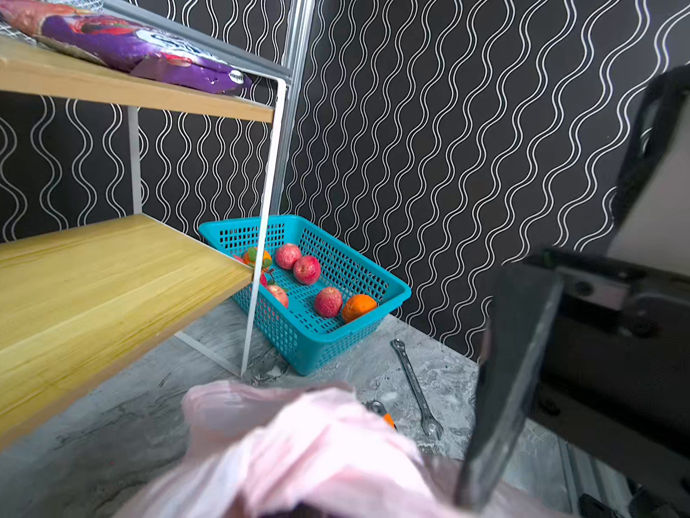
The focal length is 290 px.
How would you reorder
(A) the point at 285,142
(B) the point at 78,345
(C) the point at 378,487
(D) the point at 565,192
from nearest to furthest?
(C) the point at 378,487, (B) the point at 78,345, (D) the point at 565,192, (A) the point at 285,142

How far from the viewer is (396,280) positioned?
0.558 metres

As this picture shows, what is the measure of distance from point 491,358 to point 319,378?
39.3cm

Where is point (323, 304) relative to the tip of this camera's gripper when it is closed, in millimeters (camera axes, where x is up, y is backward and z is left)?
(-34, -463, 36)

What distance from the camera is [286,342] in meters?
0.429

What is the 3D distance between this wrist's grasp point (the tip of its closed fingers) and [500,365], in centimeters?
5.6

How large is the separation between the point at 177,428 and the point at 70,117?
1.370 feet

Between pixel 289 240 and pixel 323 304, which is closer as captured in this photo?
pixel 323 304

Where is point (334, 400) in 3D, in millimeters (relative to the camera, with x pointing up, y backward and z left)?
(-38, -87, 3)

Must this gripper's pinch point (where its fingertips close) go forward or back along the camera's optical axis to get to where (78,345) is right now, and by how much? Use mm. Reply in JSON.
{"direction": "forward", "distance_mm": 102}

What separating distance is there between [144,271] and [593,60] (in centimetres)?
65.5

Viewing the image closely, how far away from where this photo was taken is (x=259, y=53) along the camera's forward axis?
0.592 metres

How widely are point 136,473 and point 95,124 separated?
438 millimetres

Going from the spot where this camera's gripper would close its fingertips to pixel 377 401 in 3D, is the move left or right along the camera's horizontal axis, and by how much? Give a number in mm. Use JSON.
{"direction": "right", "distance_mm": 54}

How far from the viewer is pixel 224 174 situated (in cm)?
64.2

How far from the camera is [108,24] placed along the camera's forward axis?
0.181m

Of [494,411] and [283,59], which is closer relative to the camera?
[494,411]

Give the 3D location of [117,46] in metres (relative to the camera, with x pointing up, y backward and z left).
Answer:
(0.127, -0.169, 0.146)

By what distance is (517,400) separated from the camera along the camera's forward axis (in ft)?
0.283

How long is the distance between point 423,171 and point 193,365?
0.520 metres

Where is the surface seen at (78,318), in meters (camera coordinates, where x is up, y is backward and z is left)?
(-0.044, -0.217, 0.210)

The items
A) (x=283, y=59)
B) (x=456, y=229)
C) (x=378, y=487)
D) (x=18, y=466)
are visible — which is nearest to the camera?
(x=378, y=487)

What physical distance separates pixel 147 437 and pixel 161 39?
14.20 inches

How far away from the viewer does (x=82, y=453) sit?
11.16 inches

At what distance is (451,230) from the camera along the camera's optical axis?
59.6 cm

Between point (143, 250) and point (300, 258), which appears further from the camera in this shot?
point (300, 258)

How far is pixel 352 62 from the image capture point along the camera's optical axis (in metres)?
0.608
